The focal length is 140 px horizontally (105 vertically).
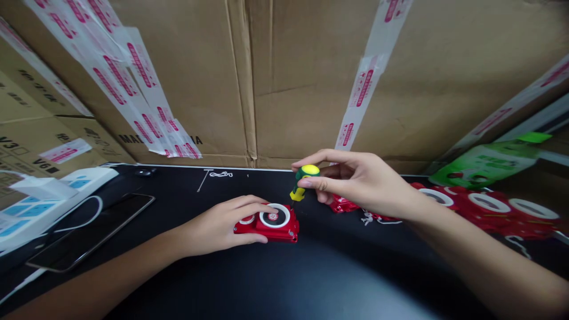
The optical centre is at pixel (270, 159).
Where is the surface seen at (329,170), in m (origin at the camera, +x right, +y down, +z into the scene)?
(0.083, 0.020, 0.196)

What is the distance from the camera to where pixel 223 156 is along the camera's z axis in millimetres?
436

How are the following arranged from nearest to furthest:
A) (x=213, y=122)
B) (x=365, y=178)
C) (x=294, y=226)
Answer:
(x=365, y=178)
(x=294, y=226)
(x=213, y=122)

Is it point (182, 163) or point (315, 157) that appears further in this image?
point (182, 163)

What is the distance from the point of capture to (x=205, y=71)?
10.59 inches

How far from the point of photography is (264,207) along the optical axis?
0.762 feet

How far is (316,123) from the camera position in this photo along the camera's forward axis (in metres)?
0.35

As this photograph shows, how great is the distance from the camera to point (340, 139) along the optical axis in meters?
0.38

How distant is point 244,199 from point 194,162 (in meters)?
0.30

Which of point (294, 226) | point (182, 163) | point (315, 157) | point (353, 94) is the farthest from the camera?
point (182, 163)

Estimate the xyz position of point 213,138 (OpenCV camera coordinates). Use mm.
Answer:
(-159, -78, 384)

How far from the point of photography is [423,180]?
1.507 ft

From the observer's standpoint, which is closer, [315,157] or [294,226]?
[315,157]

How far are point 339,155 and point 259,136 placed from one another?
0.842 ft

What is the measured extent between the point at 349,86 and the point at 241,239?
0.42m

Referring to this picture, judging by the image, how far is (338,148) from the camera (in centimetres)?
39.7

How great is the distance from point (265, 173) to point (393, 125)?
1.230ft

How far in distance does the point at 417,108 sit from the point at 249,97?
14.81 inches

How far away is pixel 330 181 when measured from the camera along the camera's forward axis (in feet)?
0.53

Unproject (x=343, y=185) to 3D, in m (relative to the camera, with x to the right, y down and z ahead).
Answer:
(0.081, 0.038, 0.155)

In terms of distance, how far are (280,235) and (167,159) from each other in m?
0.44

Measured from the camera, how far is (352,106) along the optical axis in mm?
312

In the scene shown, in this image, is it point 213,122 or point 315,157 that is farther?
point 213,122
